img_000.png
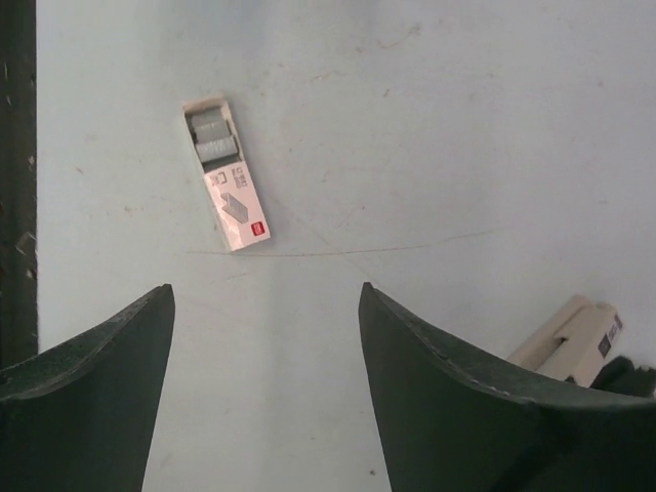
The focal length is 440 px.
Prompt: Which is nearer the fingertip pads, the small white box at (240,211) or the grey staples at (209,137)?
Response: The small white box is closer.

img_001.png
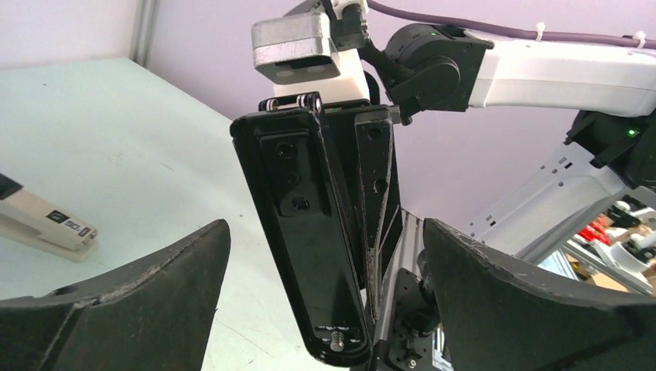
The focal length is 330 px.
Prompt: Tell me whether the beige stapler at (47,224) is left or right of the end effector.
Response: left

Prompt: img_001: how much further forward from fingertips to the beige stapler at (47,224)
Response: Close to 4.2 inches.

